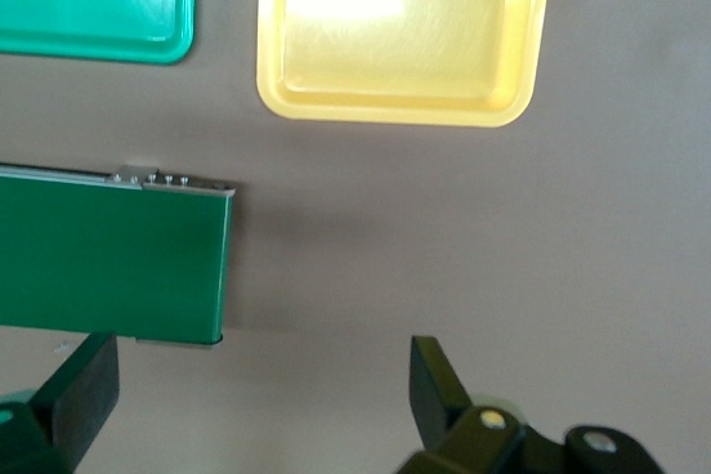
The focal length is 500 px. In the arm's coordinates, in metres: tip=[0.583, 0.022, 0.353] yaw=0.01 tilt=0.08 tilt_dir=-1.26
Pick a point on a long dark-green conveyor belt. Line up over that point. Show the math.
Long dark-green conveyor belt: at (56, 255)
Going straight down, the gripper lands at: (279, 158)
Error right in the image ~ -0.206 m
Error up in the image ~ -0.076 m
Image right, in the arm's axes = (cos(yaw), sin(yaw)) = (cos(0.01), sin(0.01)) = (1.000, 0.010)
Image up, in the arm's axes = (-sin(yaw), cos(yaw)) = (-0.010, 1.000)
Move = error right * image right + error up * image up = -0.206 * (1.000, 0.010) + (-0.076) * (-0.010, 1.000) = (-0.205, -0.078) m
New position = tip + move = (0.583, 0.022) + (-0.205, -0.078) = (0.378, -0.056) m
Length of the move = sqrt((-0.205)**2 + (-0.078)**2) = 0.219 m
Lined up to begin with (within 0.02 m)? 0.219 >= 0.02, so no
